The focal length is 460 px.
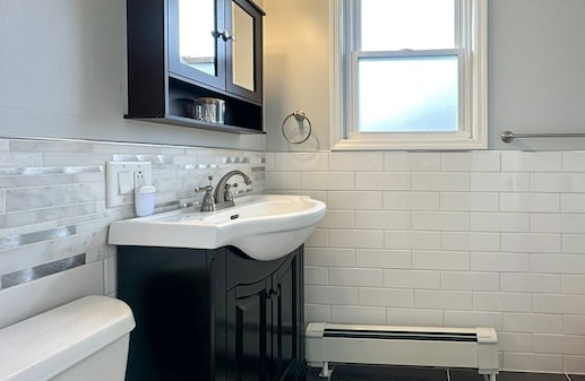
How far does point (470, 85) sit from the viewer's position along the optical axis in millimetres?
2279

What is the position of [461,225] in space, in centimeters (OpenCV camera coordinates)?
(86, 18, 226)

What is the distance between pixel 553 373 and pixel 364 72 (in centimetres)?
180

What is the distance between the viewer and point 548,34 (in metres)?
2.14

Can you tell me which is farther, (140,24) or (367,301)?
(367,301)

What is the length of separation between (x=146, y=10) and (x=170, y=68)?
0.18m

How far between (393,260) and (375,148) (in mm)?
589

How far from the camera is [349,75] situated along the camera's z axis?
8.00 feet

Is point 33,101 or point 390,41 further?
point 390,41

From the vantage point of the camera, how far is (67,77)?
1.19 meters

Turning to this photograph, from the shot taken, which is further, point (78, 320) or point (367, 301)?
point (367, 301)

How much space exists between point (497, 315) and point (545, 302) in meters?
0.24

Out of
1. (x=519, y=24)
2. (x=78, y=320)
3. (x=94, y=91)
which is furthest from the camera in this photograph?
(x=519, y=24)

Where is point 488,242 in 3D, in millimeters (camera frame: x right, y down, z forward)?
(984, 261, 2237)

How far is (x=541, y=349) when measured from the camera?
220 cm

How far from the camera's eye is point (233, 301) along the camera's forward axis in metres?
1.36

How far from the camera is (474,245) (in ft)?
7.39

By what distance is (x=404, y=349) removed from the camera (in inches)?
87.4

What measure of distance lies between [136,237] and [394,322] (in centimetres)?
154

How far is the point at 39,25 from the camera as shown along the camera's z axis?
1.10 m

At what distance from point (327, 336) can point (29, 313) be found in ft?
4.92

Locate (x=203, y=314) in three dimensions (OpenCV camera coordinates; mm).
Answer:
(-240, 336, 1250)

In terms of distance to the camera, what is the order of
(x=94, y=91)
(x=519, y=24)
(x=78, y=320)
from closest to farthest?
(x=78, y=320) < (x=94, y=91) < (x=519, y=24)
